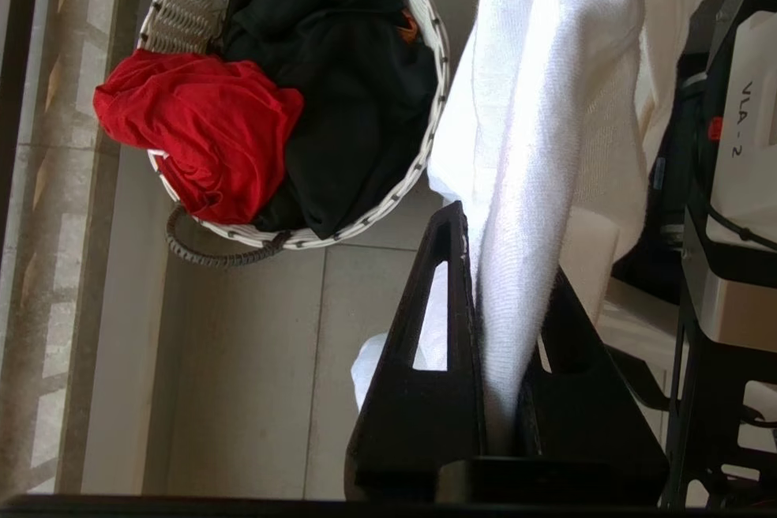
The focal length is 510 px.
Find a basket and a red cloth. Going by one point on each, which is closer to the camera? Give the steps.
Basket: pixel (189, 4), depth ≈ 63.7 cm
Red cloth: pixel (204, 131), depth ≈ 56.7 cm
Comparison: 56.7 < 63.7
Closer to the camera: red cloth
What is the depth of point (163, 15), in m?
0.620
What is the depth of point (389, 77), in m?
0.625
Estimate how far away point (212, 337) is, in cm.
93.2
